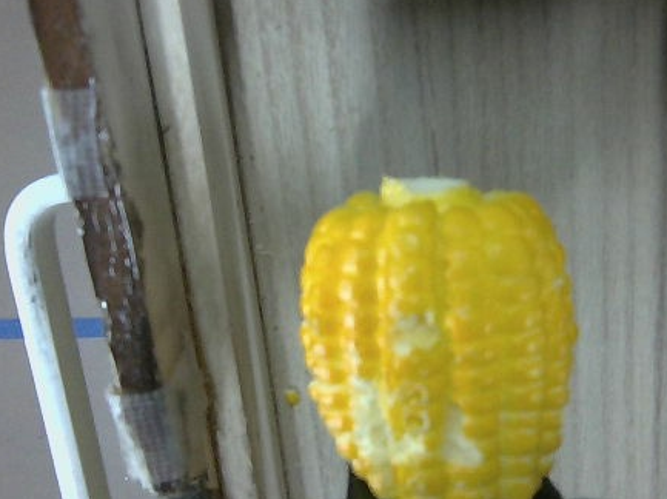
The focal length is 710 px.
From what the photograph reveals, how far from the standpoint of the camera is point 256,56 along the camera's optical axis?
0.193 metres

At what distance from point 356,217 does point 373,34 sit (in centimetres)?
8.5

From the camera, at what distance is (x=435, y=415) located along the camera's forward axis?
0.397ft

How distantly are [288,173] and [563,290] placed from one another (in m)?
0.099

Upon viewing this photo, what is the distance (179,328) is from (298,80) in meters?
0.076

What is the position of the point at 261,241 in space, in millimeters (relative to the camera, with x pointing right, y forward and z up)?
(-21, 209, 3)

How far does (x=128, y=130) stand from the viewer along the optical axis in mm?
140

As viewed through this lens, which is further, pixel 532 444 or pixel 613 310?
pixel 613 310

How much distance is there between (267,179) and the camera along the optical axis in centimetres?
20.4

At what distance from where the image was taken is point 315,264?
0.417ft

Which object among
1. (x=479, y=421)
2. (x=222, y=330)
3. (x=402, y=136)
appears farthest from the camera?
(x=402, y=136)

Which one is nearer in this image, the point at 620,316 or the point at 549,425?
the point at 549,425

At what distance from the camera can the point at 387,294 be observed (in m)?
0.118

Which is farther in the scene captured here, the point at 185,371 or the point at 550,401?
the point at 185,371

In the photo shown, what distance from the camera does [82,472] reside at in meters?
0.198

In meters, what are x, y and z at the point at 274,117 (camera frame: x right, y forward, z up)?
(-0.016, 0.198, 0.037)

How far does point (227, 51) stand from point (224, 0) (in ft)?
0.043

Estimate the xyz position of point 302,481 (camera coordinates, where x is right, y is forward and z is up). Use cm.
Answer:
(-1.0, 23.4, -7.4)

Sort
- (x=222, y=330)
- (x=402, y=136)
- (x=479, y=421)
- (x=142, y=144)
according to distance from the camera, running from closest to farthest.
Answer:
1. (x=479, y=421)
2. (x=142, y=144)
3. (x=222, y=330)
4. (x=402, y=136)

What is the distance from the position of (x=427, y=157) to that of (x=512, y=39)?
0.131ft

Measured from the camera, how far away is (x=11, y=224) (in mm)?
178

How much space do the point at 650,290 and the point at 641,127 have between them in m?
0.050

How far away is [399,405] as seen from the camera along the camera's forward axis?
12.1 centimetres
